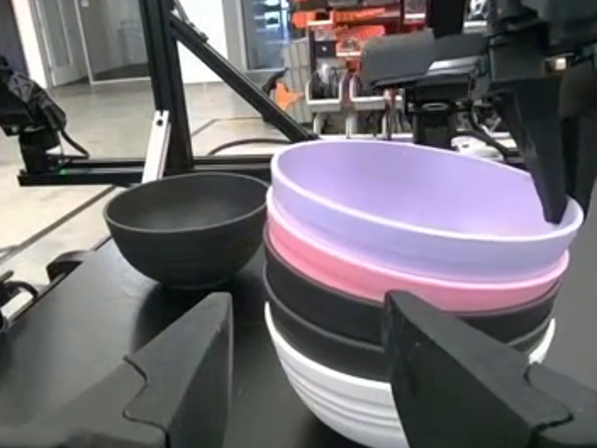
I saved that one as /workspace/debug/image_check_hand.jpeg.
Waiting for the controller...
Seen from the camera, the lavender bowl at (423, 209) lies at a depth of 33.1 centimetres.
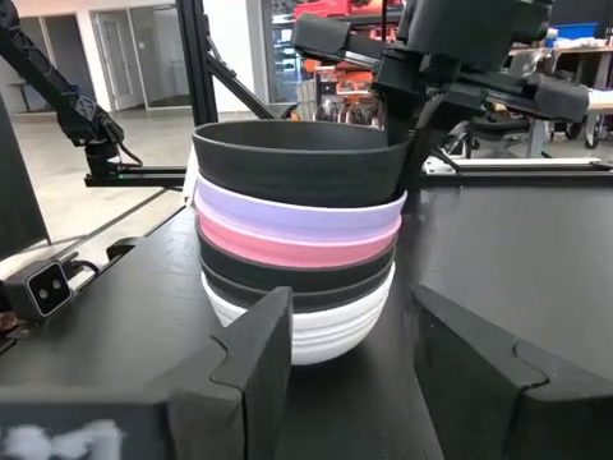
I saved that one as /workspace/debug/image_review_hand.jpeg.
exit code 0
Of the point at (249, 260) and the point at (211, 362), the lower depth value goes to the point at (211, 362).
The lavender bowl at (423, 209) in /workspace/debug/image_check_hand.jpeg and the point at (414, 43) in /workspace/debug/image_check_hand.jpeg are 9.8 centimetres apart.
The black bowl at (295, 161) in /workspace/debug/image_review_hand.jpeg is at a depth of 21.7 centimetres.
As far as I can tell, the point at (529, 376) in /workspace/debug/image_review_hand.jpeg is 6.0 centimetres from the camera.
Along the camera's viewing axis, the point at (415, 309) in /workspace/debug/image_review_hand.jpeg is 9.6 centimetres out.
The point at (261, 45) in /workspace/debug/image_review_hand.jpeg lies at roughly 476.1 centimetres from the camera.
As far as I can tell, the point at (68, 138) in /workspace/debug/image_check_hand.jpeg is 86.7 centimetres from the camera.
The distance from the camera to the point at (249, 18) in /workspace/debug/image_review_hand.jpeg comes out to 465.5 centimetres.
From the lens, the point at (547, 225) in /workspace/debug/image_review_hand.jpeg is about 52.4 centimetres away.
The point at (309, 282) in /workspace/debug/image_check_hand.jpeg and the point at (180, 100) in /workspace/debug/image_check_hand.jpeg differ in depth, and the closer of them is the point at (309, 282) in /workspace/debug/image_check_hand.jpeg.
